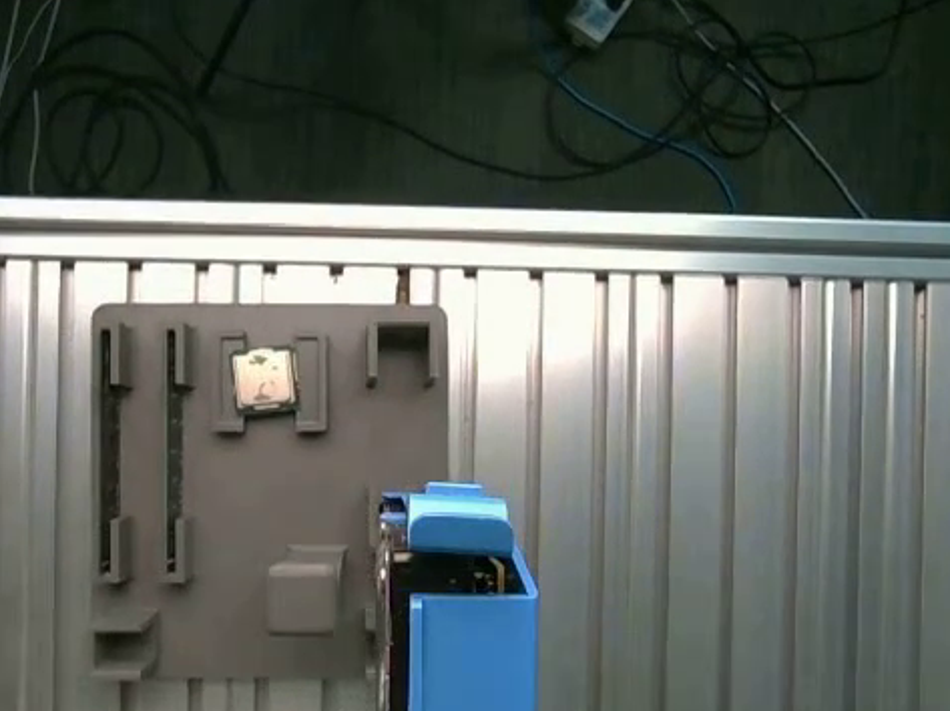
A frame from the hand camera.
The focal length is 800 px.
Which of the image's two halves, right or left, should you print if you want the processor chip near (266, 386) out of the print? -> Right
Which direction, right or left, would a camera pan that heads toward the grey parts tray near (258, 428)? -> Left
